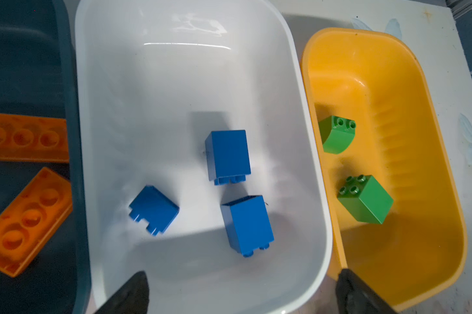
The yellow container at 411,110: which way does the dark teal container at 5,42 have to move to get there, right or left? Right.
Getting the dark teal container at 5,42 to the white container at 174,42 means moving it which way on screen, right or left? Right.
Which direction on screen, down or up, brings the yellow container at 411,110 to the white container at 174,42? Up.
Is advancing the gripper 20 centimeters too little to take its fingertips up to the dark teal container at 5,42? No.
